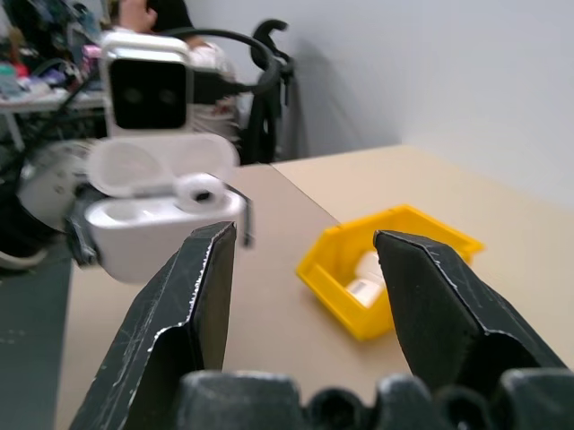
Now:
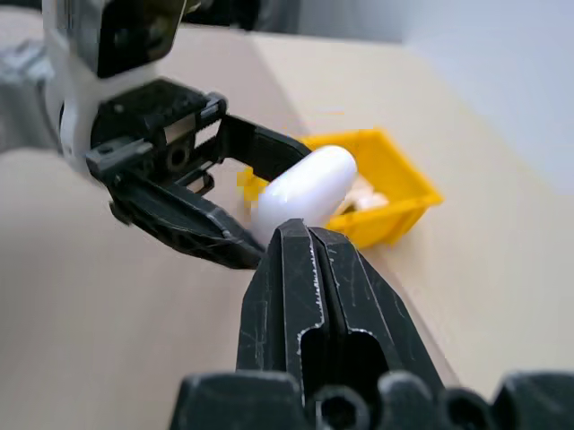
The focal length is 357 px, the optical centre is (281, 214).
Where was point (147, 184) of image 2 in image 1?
moved
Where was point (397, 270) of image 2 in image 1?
hidden
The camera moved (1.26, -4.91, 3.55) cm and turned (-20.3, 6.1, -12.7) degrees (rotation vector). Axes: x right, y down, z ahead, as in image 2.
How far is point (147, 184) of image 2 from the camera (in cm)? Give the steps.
Match in image 1: it moved, so can't triangulate
Depth by eye ≈ 14.3 cm
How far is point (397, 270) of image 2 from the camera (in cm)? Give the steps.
Match in image 1: hidden, so can't triangulate
Depth by eye ≈ 39.4 cm
